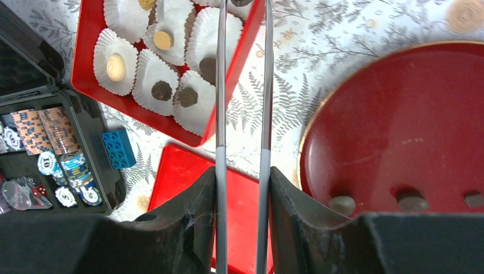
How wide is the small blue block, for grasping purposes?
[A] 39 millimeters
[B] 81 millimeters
A

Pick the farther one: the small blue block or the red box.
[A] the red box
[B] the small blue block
B

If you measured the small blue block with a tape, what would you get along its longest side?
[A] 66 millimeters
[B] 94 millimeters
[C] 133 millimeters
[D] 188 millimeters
A

